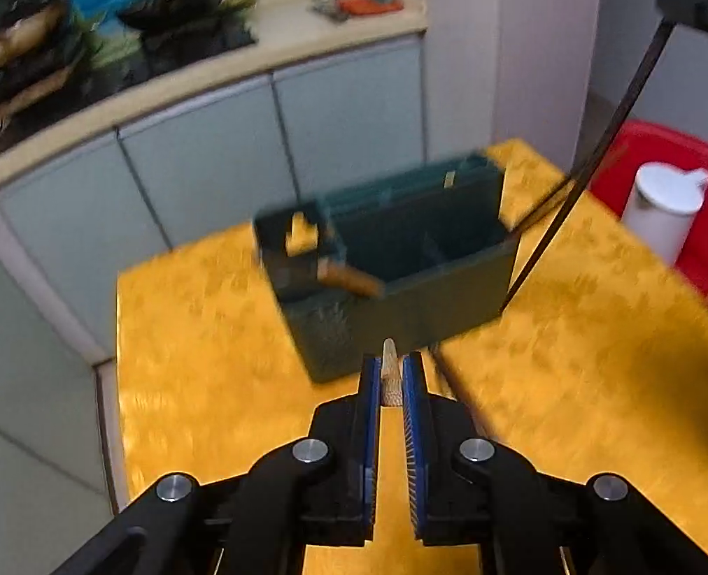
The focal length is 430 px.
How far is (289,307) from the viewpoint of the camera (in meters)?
0.32

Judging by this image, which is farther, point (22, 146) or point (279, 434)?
point (22, 146)

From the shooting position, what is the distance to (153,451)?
38.2 cm

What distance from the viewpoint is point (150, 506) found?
0.209 feet

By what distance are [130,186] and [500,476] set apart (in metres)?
1.02

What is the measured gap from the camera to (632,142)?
706mm

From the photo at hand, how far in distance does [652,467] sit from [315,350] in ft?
1.08

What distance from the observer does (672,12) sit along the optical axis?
11.5cm

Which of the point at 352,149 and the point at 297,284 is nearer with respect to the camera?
the point at 297,284

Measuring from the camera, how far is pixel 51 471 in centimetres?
73.6

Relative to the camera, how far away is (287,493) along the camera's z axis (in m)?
0.07

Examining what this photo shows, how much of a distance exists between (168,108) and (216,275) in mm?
524

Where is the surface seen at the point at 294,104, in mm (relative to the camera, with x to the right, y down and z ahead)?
(-144, -423, 933)

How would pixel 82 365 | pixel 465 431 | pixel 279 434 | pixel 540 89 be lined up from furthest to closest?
pixel 82 365, pixel 540 89, pixel 279 434, pixel 465 431

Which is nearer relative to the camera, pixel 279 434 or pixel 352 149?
pixel 279 434

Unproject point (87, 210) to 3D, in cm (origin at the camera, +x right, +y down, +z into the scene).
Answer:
(-64.2, -17.2, 87.8)

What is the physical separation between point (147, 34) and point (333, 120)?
0.54m

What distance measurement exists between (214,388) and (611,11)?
7.838 ft

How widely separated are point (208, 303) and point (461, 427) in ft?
1.50

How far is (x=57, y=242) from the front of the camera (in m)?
0.89

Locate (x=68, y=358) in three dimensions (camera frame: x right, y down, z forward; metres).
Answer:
(-0.855, 0.221, 1.075)

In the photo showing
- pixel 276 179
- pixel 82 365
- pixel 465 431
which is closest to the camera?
pixel 465 431

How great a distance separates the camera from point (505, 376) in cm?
39.4
